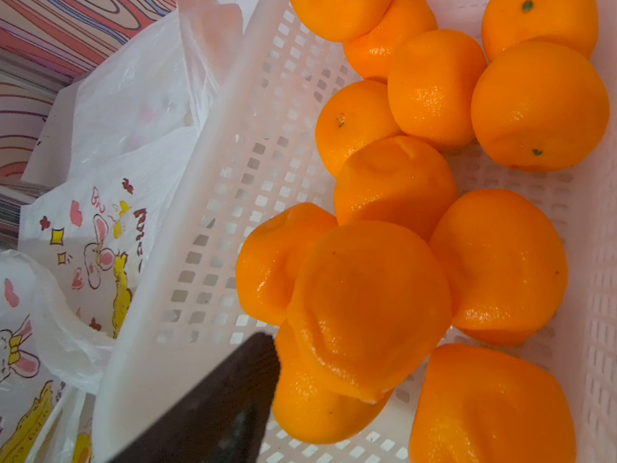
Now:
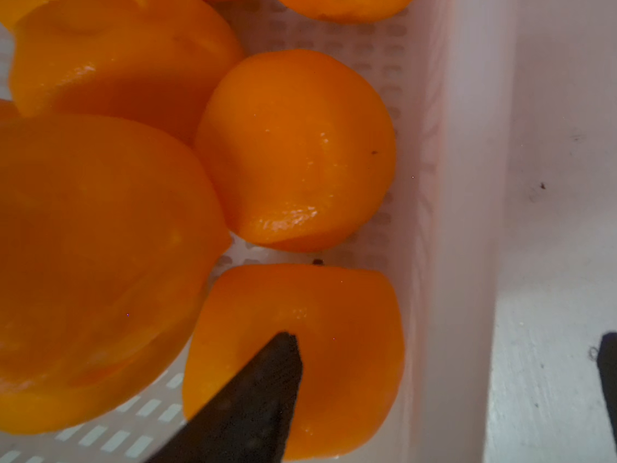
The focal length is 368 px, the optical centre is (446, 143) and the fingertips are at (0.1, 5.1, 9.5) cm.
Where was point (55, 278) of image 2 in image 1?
[375, 322]
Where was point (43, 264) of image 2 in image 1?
[372, 312]
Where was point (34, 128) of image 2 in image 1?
[368, 227]
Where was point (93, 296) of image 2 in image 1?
[390, 339]
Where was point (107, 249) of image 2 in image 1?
[398, 310]
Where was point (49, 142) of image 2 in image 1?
[374, 239]
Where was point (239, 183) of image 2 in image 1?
[461, 281]
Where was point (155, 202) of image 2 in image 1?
[421, 284]
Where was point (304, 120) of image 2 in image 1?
[508, 242]
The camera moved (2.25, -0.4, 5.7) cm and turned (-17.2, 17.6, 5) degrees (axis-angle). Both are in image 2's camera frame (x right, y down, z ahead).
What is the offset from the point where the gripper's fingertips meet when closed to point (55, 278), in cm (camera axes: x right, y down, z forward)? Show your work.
Match in image 1: (375, 322)
Lens distortion: small
Corrected for the turn = (375, 322) rotated by (17.2, -17.6, -5) degrees = (272, 220)
Shift in x = 272 - 55 = 217 px
Pixels from centre = 272 - 446 = -174 px
Depth = (focal length · move right - pixels from centre · move ahead) / shift = (368 · 2.25 - (-174) · 5.7) / 217 = (828 - (-991.8)) / 217 = 1819.8 / 217 = 8.4 cm
Right of the camera ≈ -8.9 cm
Down from the camera ≈ 2.9 cm
From the fingertips = (right, down, depth) - fingertips = (-8.9, 2.9, 8.4) - (0.1, 5.1, 9.5) = (-9.0, -2.2, -1.1) cm
If I closed now, would that point be between the fingertips? no
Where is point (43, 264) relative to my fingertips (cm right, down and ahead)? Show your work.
Match in image 1: (372, 312)
Lens distortion: small
Corrected for the turn = (372, 312) rotated by (17.2, -17.6, -5) degrees = (267, 212)
Shift in x = 267 - 43 = 224 px
Pixels from centre = 267 - 446 = -179 px
Depth = (focal length · move right - pixels from centre · move ahead) / shift = (368 · 2.25 - (-179) · 5.7) / 224 = (828 - (-1020.3)) / 224 = 1848.3 / 224 = 8.3 cm
Right of the camera ≈ -9.1 cm
Down from the camera ≈ 2.5 cm
From the fingertips = (right, down, depth) - fingertips = (-9.1, 2.5, 8.3) - (0.1, 5.1, 9.5) = (-9.2, -2.6, -1.2) cm
If I closed now, would that point be between the fingertips? no
